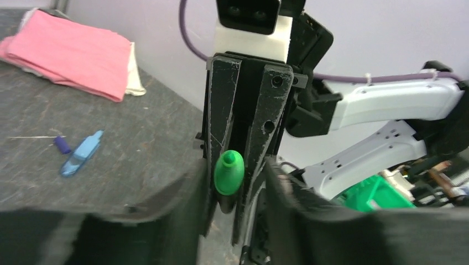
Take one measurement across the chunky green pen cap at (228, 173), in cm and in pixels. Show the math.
Real span ≈ 1.6 cm
Edge pixels: (214, 173), (244, 173)
Span in pixels = 244 - 214 = 30 px
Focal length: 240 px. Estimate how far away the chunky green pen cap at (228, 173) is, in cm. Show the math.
Distance = focal length · real span / span in pixels = 240 · 1.6 / 30 = 12.8 cm
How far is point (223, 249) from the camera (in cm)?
42.2
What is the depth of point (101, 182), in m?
0.38
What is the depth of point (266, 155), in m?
0.18
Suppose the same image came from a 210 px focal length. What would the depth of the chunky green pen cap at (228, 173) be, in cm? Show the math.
Distance = focal length · real span / span in pixels = 210 · 1.6 / 30 = 11.2 cm
